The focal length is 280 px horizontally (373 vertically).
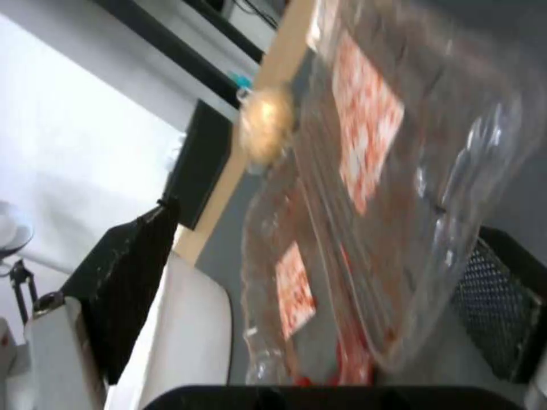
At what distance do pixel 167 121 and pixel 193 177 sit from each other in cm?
14.4

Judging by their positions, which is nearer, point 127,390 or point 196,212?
point 127,390

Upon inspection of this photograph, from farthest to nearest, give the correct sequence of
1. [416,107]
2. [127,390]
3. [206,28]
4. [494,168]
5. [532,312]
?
1. [206,28]
2. [127,390]
3. [416,107]
4. [494,168]
5. [532,312]

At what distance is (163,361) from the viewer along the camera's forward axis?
253 mm

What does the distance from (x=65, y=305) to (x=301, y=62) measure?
15.19 inches

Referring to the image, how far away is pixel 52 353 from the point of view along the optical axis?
6.1 cm

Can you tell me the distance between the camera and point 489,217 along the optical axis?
0.432ft

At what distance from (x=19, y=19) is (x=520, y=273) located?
0.825 m

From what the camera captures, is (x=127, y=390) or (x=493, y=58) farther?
(x=127, y=390)

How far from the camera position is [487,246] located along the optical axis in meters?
0.085

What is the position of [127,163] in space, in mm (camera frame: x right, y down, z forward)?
(-377, -79, 709)

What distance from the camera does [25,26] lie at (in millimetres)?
568

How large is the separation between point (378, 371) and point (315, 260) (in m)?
0.090

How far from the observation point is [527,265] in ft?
0.255

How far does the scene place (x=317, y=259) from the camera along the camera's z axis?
0.233 m

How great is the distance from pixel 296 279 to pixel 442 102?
0.491 feet

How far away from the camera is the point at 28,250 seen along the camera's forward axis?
2.642ft

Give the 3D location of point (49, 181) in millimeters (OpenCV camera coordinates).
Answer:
(-582, -43, 711)

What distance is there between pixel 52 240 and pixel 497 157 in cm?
100.9

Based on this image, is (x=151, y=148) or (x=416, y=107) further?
(x=151, y=148)

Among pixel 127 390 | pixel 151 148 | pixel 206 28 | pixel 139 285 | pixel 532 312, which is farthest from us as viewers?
pixel 206 28

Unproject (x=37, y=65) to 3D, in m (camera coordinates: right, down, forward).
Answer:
(-0.501, -0.220, 0.582)

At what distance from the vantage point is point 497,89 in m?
0.142
